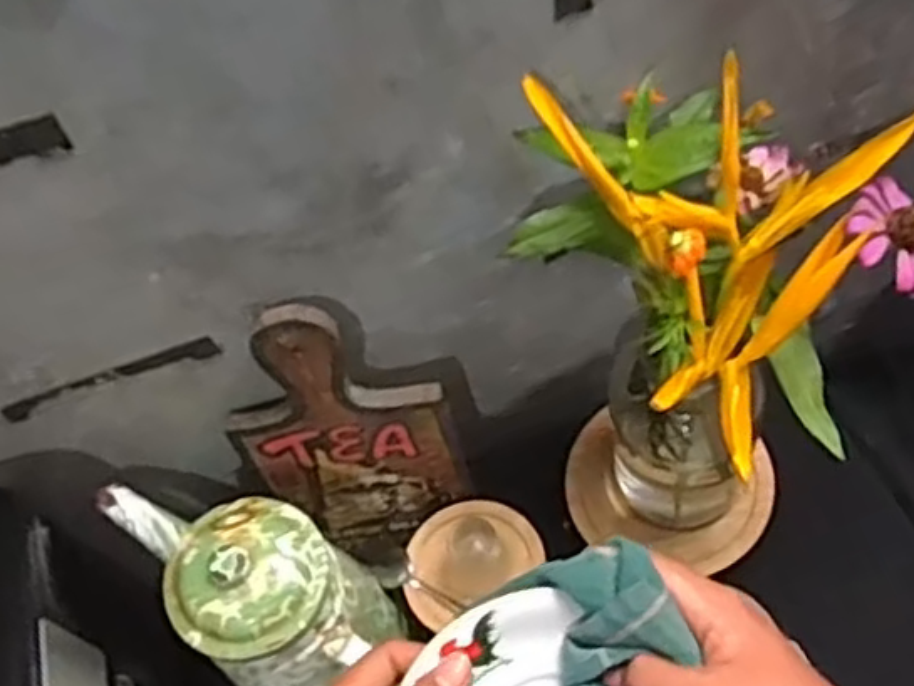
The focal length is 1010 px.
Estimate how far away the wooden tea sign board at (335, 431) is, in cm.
66.6
